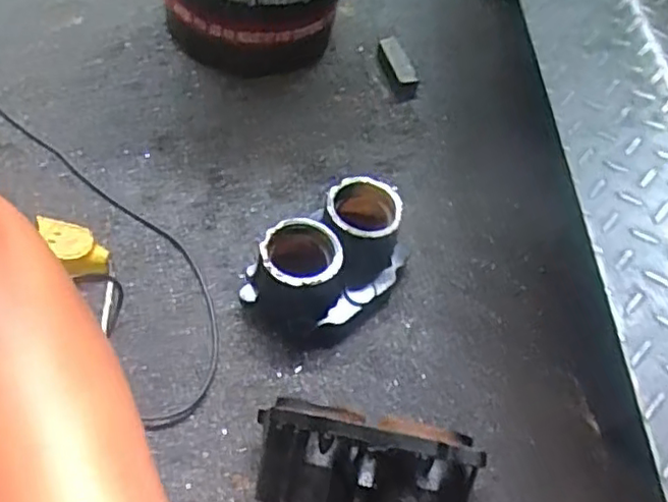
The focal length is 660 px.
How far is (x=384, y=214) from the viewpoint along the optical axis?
2.562 ft

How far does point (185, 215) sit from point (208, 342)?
0.668 ft

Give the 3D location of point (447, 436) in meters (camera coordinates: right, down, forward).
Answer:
(0.097, 0.159, 0.575)

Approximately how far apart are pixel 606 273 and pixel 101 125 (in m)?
0.72

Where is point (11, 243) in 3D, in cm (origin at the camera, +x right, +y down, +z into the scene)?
(-14.0, -0.3, 27.6)

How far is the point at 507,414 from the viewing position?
2.381 ft

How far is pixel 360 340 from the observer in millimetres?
745

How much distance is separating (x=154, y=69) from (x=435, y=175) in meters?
0.45

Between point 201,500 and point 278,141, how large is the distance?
1.632ft

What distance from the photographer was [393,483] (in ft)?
1.93

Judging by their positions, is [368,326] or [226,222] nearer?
[368,326]

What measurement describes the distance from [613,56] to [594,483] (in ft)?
1.38

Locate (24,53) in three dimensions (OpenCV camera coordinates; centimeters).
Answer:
(-49.2, -31.5, 101.3)

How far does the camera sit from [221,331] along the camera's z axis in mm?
728

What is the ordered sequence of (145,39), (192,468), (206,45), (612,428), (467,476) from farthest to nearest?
(145,39) > (206,45) > (612,428) > (192,468) > (467,476)

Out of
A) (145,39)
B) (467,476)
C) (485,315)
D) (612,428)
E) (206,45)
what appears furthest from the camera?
(145,39)

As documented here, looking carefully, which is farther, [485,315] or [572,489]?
[485,315]

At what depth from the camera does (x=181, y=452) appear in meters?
0.65

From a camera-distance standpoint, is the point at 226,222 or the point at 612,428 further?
the point at 226,222

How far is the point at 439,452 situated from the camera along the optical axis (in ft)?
1.85

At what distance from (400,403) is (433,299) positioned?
0.14m

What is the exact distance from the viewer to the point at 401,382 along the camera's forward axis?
2.399 ft

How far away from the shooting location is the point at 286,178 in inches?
34.62
